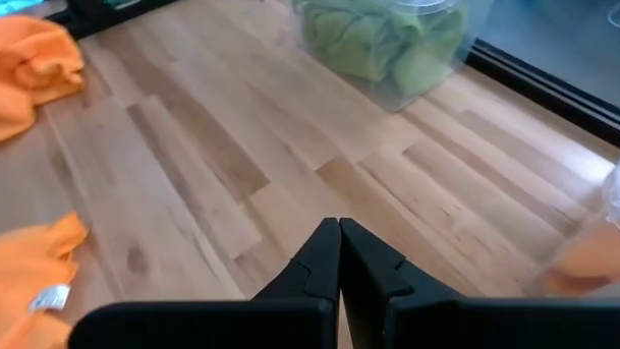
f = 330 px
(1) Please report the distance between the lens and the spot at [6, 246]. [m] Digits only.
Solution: 0.305
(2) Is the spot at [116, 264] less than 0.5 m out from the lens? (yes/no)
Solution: yes
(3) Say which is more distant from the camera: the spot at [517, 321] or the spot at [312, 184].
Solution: spot at [312, 184]
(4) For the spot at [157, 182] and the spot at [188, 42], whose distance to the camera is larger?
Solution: spot at [188, 42]
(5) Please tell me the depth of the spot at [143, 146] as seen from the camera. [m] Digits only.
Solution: 0.406
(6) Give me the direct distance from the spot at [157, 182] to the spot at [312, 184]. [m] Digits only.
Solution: 0.176
